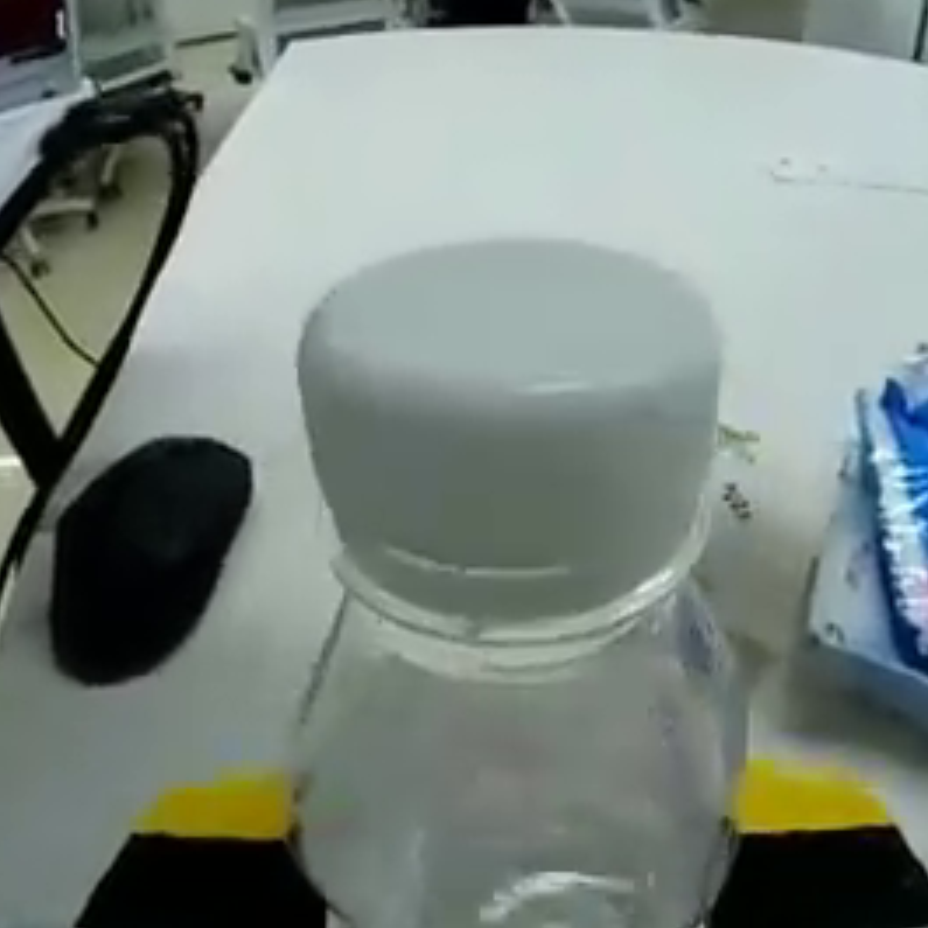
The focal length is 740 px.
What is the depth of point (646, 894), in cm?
7.0
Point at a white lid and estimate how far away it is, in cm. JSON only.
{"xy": [513, 397], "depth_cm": 5.3}
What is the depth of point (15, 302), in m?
1.881
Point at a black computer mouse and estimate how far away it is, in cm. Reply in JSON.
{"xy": [148, 530], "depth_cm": 23.2}
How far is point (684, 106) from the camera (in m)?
0.667
